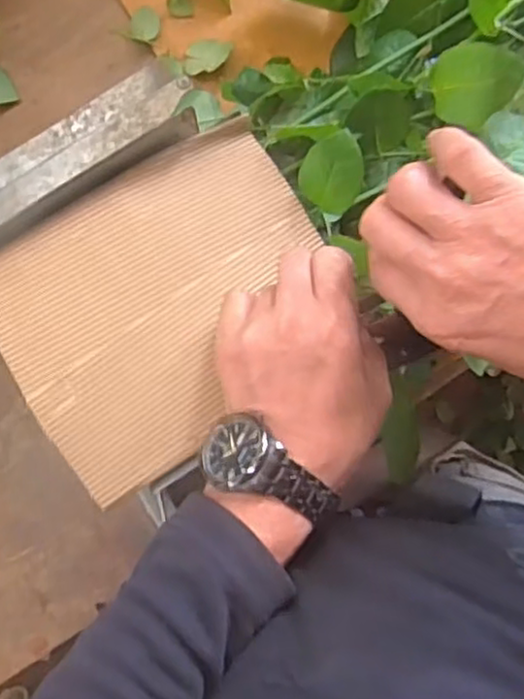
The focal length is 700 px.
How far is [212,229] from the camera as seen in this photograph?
441 millimetres

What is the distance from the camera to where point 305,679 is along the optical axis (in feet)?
1.020

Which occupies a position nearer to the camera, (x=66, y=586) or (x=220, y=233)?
(x=220, y=233)

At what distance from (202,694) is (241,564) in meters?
0.058

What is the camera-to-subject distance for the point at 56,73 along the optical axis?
58.0 cm

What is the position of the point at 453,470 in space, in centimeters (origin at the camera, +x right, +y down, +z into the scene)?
(13.4, 8.3, 53.3)

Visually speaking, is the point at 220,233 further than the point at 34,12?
No

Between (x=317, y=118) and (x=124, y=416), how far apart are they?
254 millimetres

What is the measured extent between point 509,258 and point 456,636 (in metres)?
0.161

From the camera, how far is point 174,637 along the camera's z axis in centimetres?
33.3

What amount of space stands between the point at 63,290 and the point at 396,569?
9.52 inches

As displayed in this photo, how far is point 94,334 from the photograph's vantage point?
0.420m

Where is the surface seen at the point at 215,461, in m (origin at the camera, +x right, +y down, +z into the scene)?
(-0.026, 0.056, 0.372)

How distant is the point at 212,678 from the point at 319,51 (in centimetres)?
49.4

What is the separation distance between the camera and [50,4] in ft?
1.891

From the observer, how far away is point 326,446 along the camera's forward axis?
370mm

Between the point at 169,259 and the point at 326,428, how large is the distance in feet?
0.478

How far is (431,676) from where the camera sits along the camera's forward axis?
0.306 meters

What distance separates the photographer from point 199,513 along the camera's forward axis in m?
0.367

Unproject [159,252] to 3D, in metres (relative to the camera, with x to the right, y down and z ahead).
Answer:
(-0.066, -0.062, 0.430)
